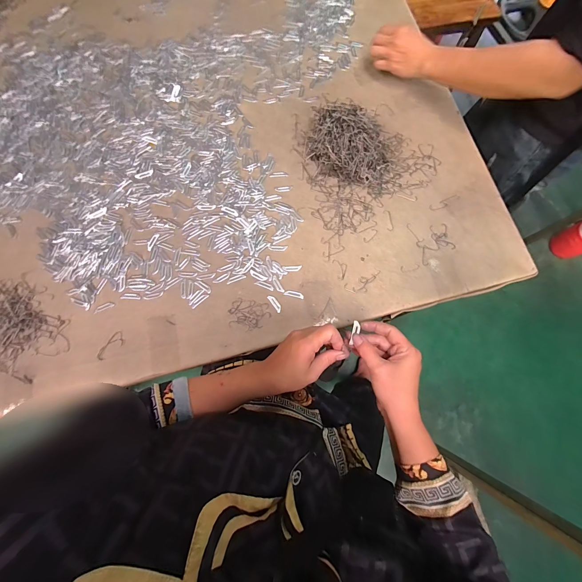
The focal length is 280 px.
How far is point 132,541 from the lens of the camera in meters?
0.19

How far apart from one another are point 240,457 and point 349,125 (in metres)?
0.53

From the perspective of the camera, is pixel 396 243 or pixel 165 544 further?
pixel 396 243

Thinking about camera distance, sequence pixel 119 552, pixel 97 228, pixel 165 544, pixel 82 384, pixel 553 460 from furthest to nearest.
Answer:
pixel 553 460 > pixel 97 228 > pixel 82 384 > pixel 165 544 > pixel 119 552

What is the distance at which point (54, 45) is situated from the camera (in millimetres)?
651

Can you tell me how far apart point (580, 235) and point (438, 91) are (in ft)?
3.77

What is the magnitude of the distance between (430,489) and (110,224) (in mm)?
642

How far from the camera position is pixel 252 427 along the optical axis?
317mm

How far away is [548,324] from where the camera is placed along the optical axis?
1287mm

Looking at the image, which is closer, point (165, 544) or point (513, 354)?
point (165, 544)

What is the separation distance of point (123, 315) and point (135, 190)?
0.811ft

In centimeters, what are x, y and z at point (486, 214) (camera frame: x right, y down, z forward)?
(36.6, -14.3, 53.5)

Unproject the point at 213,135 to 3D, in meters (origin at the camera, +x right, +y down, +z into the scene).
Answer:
(-0.158, -0.318, 0.583)

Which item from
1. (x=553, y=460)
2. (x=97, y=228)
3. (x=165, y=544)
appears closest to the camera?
(x=165, y=544)

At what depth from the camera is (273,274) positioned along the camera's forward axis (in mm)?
512

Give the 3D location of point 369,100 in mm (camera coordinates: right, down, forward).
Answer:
(164, -398, 596)

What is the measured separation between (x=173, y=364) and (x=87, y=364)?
14.7cm

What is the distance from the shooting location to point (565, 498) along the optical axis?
3.708ft

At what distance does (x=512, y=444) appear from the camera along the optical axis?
1185mm

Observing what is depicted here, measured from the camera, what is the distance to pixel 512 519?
3.746 ft

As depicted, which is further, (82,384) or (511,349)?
(511,349)

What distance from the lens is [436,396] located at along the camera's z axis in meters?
1.22

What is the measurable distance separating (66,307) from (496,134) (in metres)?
0.97
